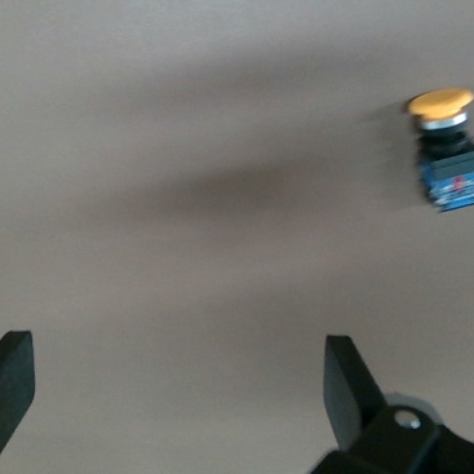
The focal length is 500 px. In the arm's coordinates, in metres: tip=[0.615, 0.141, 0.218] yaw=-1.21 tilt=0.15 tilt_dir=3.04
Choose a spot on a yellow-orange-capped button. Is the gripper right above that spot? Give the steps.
Yellow-orange-capped button: at (446, 153)
Where the gripper would land: (218, 172)
Error right in the picture ≈ 0.157 m
Error up in the picture ≈ 0.022 m
Picture right, in the arm's axes = (cos(yaw), sin(yaw)) = (cos(-1.21), sin(-1.21)) = (0.353, -0.936)
Picture up, in the arm's axes = (-sin(yaw), cos(yaw)) = (0.936, 0.353)
Move = error right × picture right + error up × picture up = 0.157 × (0.353, -0.936) + 0.022 × (0.936, 0.353) = (0.076, -0.139) m
Goal = tip + move = (0.615, 0.141) + (0.076, -0.139) = (0.691, 0.002) m
Distance to move = √(0.076² + (-0.139)²) = 0.158 m
Lined up (within 0.02 m)? 0.158 ≥ 0.02, so no
